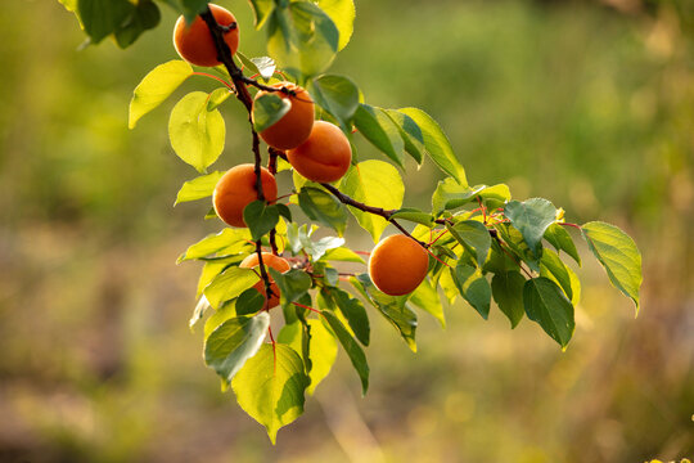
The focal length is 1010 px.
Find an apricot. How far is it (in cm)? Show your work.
Location: (291, 120)
Edges: (282, 148), (300, 86)
Size in the image = sqrt((300 - 282)**2 + (148 - 86)**2) = 65 px
Physical size ~ 4.2 cm
Distance from the camera = focal length * physical size / size in the image = 1010 * 4.2 / 65 = 65.3 cm
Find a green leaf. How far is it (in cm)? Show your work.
Location: (271, 387)
Edges: (273, 444), (276, 344)
Size in the image = sqrt((276 - 273)**2 + (444 - 344)**2) = 100 px
Physical size ~ 7.5 cm
Distance from the camera = focal length * physical size / size in the image = 1010 * 7.5 / 100 = 75.8 cm
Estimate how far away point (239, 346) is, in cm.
68.1
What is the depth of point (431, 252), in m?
0.77
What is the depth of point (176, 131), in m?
0.80
